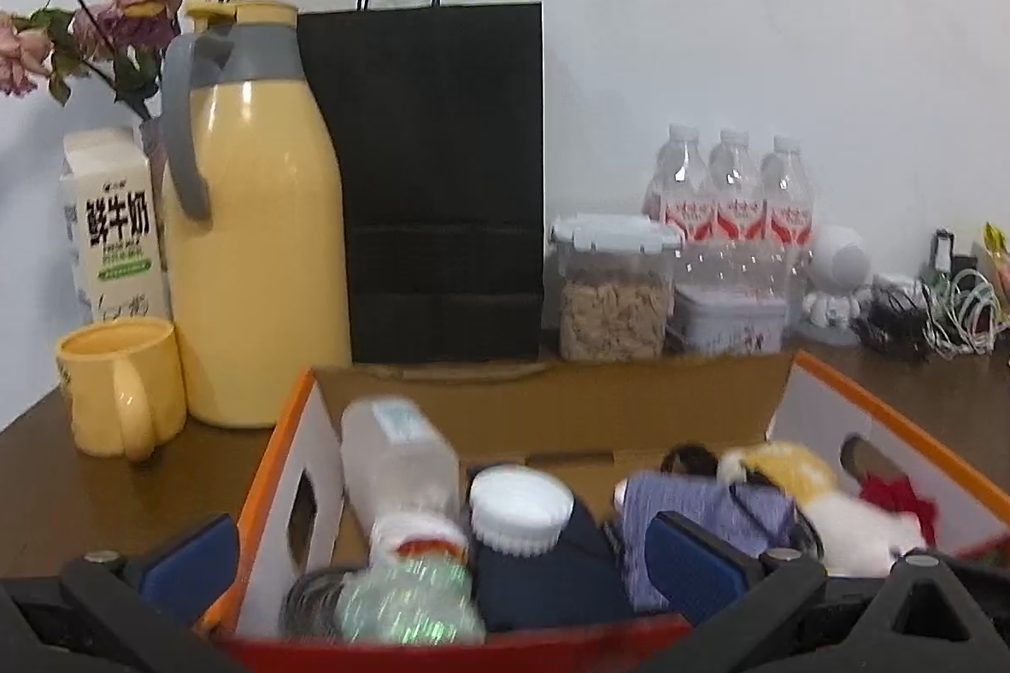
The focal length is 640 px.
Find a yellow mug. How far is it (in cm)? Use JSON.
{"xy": [117, 369], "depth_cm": 38.1}
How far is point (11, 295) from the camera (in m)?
0.687
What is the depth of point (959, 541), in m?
0.221
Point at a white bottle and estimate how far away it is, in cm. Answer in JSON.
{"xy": [397, 461], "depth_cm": 27.7}
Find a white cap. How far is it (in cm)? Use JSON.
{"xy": [521, 507], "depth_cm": 24.2}
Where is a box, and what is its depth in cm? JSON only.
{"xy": [108, 188], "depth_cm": 47.9}
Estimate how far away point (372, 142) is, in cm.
53.7
